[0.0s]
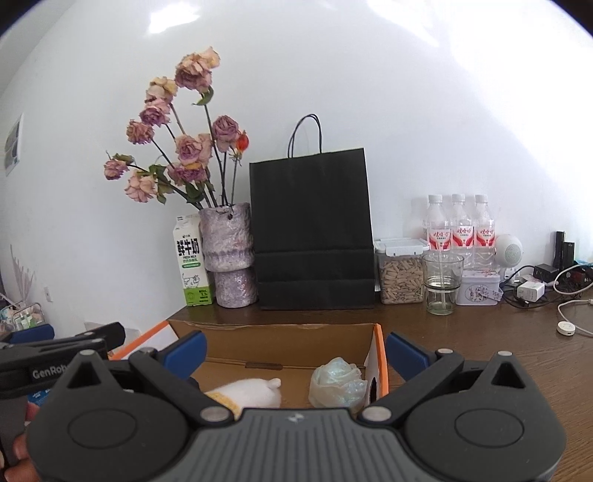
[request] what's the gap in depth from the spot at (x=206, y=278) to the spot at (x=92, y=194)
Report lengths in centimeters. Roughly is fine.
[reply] Depth difference is 14 centimetres.
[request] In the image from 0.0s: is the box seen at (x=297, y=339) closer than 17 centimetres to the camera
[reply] No.
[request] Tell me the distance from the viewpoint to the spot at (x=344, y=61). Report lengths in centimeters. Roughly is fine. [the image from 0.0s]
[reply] Its depth is about 54 centimetres.
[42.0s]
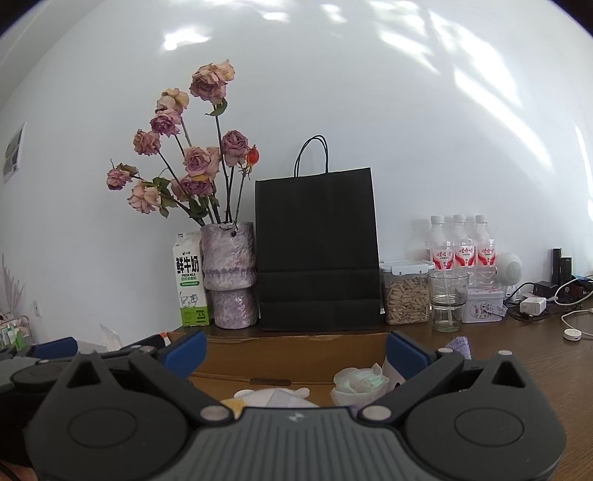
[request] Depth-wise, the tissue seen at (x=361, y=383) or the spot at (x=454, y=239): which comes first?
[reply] The tissue seen at (x=361, y=383) is closer.
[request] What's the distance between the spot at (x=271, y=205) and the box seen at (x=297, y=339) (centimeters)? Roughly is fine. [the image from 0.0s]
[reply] The distance is about 31 centimetres.
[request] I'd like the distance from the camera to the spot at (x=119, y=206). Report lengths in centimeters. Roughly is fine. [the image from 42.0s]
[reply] The spot at (x=119, y=206) sits about 77 centimetres away.
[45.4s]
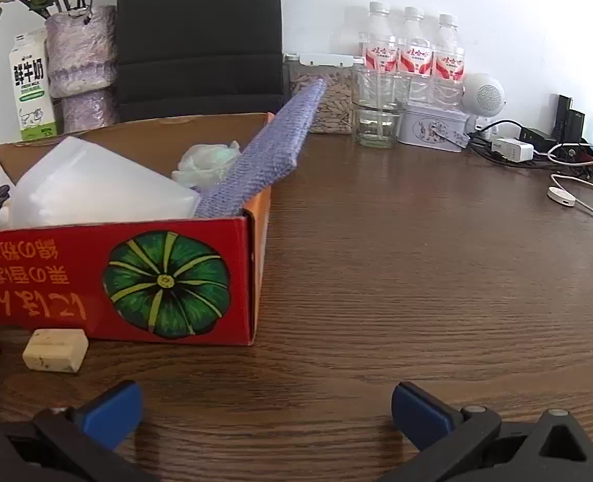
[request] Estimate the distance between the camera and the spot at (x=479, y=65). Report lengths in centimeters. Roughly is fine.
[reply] It's roughly 61 centimetres from the lens.
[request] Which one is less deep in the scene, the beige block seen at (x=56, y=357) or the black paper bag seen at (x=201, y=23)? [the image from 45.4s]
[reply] Looks like the beige block.
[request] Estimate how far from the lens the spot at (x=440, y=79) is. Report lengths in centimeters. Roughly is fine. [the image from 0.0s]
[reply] The camera is 50 centimetres from the spot at (x=440, y=79).
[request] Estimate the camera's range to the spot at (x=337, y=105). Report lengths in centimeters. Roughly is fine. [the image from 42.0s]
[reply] The depth is 61 centimetres.
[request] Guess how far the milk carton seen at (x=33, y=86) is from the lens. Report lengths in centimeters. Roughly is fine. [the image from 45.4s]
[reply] It's about 52 centimetres away.
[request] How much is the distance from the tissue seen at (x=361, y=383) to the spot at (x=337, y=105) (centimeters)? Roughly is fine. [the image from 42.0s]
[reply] Around 64 centimetres, point to point.
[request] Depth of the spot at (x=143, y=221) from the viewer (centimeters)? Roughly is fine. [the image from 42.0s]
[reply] 75 centimetres.
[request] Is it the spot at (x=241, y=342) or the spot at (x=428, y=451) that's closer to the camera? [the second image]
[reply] Going with the spot at (x=428, y=451).
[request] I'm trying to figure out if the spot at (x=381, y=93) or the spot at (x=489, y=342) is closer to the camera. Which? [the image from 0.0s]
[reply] That would be the spot at (x=489, y=342).
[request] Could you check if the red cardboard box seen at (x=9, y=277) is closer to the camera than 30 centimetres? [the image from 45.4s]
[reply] Yes.
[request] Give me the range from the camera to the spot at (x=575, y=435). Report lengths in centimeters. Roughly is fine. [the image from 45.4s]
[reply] Roughly 6 centimetres.
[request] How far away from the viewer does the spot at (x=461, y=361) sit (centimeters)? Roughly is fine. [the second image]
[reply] 8 centimetres, roughly.
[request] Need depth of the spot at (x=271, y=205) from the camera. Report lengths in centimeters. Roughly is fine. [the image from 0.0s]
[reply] Close to 57 centimetres.
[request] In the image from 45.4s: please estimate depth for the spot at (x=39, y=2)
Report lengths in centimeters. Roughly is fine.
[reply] Approximately 43 centimetres.
